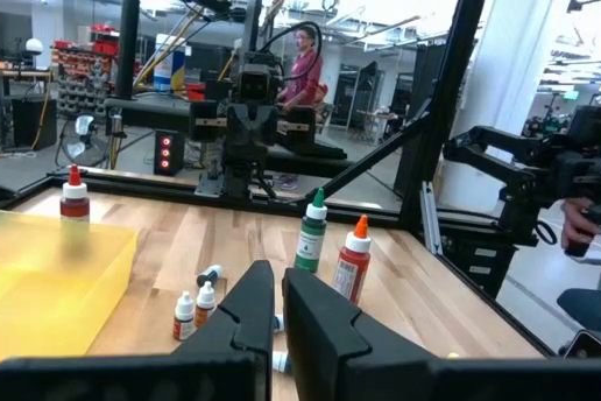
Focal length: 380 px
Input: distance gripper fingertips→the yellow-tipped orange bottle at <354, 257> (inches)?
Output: 10.7 inches
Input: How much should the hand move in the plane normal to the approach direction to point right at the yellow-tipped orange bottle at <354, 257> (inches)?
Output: 3.6 inches right and 4.3 inches down
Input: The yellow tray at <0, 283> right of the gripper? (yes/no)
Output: no
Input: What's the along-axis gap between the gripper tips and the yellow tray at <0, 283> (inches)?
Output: 8.0 inches
